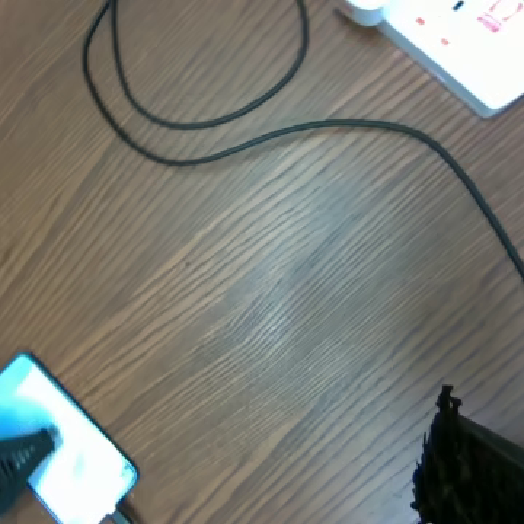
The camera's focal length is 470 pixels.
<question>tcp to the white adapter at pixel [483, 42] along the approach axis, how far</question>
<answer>0.278 meters.</answer>
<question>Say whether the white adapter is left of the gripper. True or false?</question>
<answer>False.</answer>
